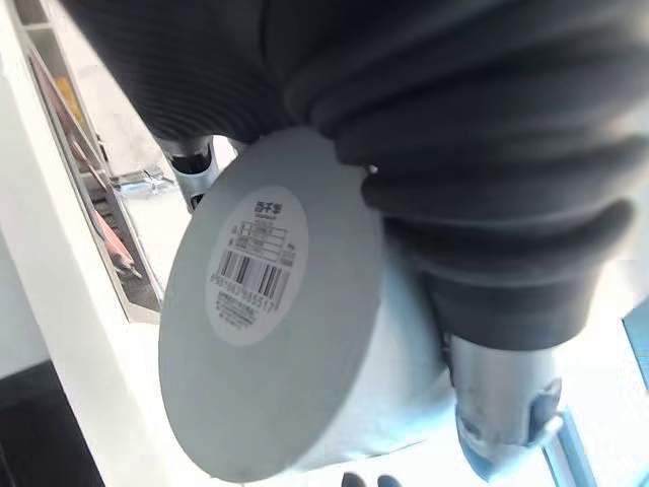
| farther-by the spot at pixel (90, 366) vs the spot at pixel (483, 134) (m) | 0.126 |
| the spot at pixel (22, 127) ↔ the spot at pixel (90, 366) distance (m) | 0.137 |
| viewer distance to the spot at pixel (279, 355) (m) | 0.075 |
